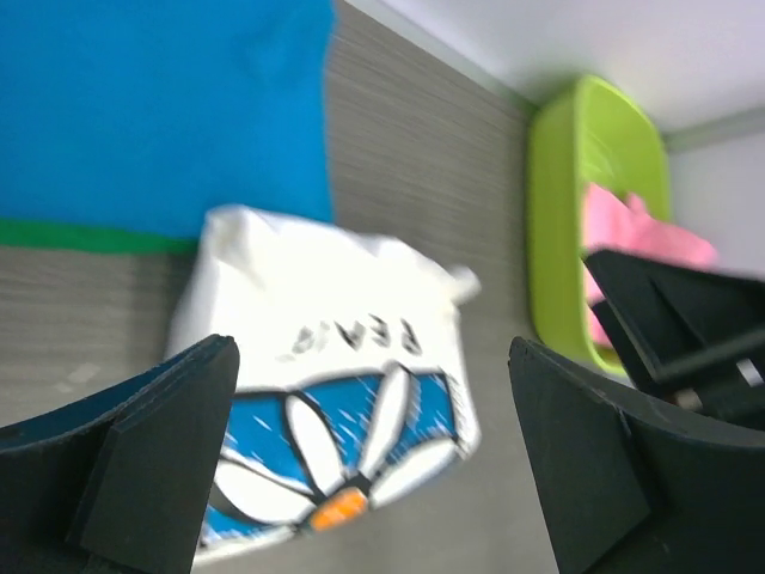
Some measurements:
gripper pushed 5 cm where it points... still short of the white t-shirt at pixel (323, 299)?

yes

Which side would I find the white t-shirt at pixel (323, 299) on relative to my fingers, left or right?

left

